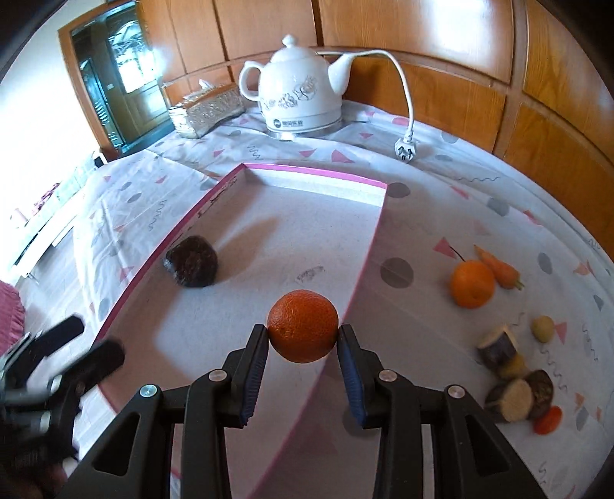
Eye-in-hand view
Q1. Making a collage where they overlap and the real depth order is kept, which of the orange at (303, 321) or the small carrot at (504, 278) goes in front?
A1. the orange

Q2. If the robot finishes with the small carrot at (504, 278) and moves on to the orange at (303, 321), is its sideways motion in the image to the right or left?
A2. left

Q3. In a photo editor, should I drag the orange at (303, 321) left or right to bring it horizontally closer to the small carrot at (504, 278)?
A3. right

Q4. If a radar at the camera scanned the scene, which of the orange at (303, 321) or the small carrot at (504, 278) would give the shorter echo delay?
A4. the orange

